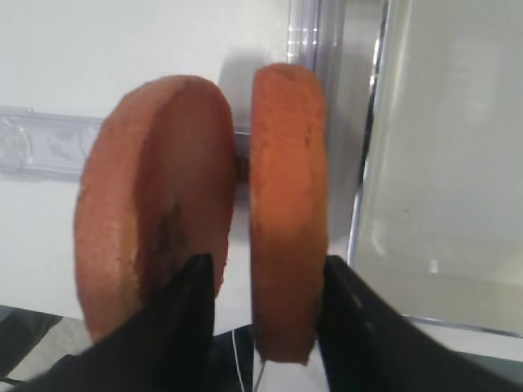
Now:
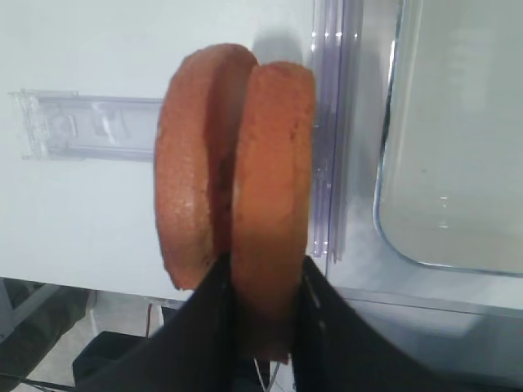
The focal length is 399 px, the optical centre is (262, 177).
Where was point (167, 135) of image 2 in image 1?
[90, 194]
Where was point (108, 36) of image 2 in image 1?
[64, 50]
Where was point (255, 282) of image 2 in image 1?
moved
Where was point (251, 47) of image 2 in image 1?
[218, 72]
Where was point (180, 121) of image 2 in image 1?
[105, 178]
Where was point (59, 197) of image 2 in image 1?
[14, 219]
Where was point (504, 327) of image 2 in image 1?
hidden
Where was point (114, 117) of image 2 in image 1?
[72, 137]
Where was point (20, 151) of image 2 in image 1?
out of view
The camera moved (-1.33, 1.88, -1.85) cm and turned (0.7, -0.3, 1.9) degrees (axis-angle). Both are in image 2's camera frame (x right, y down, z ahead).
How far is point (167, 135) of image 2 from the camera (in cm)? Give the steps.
Same point in image 1: (90, 194)
Lens distortion: small
Without the rotation = (90, 194) rotated by (-0.7, 0.3, -1.9) degrees = (93, 204)
Shift in x = 93 - 167 = -74 px
Pixels from centre = 93 - 262 = -169 px
Depth = (focal length · move right - pixels from centre · move ahead) / shift = (399 · (-1.33) - (-169) · (-1.85)) / (-74) = (-530.67 - 312.65) / (-74) = -843.32 / (-74) = 11.4 cm
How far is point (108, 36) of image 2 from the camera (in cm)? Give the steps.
Same point in image 1: (64, 50)
Lens distortion: small
Without the rotation = (64, 50) rotated by (-0.7, 0.3, -1.9) degrees = (63, 62)
Shift in x = 63 - 108 = -45 px
Pixels from centre = 63 - 262 = -199 px
Depth = (focal length · move right - pixels from centre · move ahead) / shift = (399 · (-1.33) - (-199) · (-1.85)) / (-45) = (-530.67 - 368.15) / (-45) = -898.82 / (-45) = 20.0 cm
